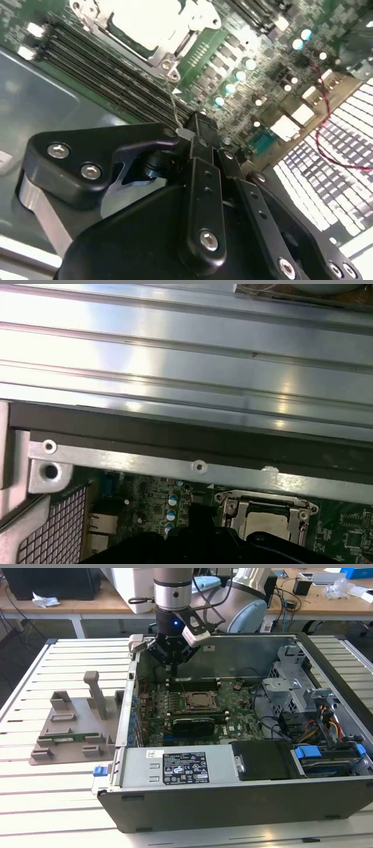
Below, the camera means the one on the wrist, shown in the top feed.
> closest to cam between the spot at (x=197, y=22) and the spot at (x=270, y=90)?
The spot at (x=197, y=22) sits closer.
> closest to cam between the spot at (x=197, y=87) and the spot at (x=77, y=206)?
The spot at (x=77, y=206) sits closer.
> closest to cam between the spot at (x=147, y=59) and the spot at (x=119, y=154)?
The spot at (x=119, y=154) sits closer.
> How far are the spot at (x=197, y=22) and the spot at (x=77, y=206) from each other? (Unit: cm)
Estimated: 16.7 cm.
